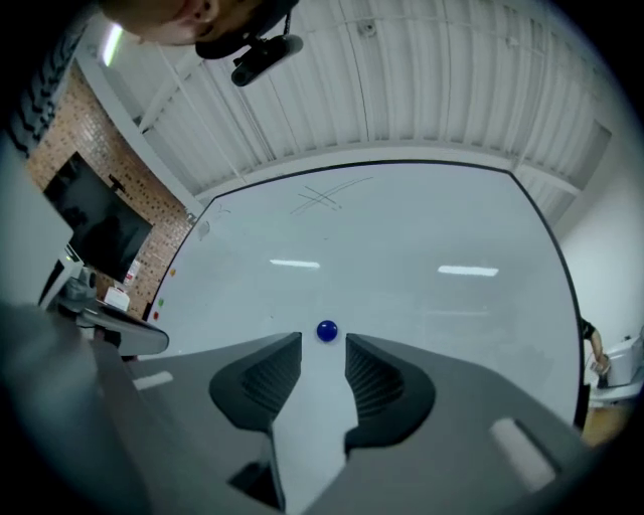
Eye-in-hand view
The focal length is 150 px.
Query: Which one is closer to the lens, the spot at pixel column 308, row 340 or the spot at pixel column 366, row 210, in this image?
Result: spot at pixel column 308, row 340
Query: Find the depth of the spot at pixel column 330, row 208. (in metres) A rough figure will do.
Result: 0.34
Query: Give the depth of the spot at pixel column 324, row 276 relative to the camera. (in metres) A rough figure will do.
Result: 0.25
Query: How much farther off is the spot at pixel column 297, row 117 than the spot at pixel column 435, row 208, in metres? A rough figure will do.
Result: 1.01
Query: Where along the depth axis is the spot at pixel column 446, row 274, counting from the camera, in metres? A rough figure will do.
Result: 0.19
